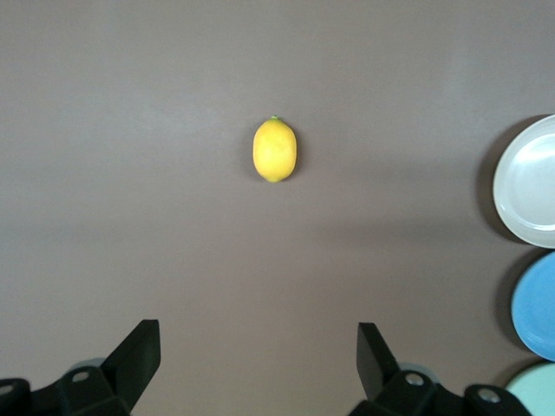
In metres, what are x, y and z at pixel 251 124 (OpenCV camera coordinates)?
(-0.043, -0.133, 0.512)

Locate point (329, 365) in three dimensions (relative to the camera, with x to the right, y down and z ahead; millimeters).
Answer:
(86, 267, 581)

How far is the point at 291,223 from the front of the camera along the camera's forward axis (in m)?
0.537

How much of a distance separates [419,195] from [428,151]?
0.068 m

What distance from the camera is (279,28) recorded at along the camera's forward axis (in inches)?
19.04

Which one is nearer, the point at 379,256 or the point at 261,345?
the point at 379,256

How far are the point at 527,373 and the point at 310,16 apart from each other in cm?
66.4

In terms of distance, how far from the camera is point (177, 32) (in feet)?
1.606

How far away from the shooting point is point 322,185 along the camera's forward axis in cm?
52.5

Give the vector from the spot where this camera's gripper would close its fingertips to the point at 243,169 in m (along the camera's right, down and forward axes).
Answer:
(-0.047, -0.128, 0.361)

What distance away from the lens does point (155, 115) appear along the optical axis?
51.3cm

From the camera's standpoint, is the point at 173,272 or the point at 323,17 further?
the point at 173,272

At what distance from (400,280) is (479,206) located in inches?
6.62

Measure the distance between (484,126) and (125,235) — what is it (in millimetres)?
587

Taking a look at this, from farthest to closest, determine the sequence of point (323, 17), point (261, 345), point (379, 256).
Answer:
point (261, 345) > point (379, 256) > point (323, 17)

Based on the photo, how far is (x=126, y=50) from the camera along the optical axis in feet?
1.629

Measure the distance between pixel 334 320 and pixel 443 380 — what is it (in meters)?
0.223

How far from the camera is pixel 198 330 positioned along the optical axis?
578 mm

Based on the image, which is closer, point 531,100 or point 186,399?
point 531,100

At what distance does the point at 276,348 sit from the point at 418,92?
0.472 meters

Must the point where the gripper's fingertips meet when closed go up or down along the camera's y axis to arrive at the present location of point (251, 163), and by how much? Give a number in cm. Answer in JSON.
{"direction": "up", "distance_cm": 13.7}

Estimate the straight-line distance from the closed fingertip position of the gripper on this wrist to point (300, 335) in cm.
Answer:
43.7

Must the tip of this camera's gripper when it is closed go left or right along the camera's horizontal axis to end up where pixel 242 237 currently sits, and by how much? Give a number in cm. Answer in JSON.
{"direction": "left", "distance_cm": 5.1}

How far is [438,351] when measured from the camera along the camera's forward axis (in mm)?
569

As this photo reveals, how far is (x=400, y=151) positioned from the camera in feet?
1.673

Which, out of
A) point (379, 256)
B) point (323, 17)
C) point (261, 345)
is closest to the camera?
point (323, 17)

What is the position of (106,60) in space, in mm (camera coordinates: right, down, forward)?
(-261, -228, 500)
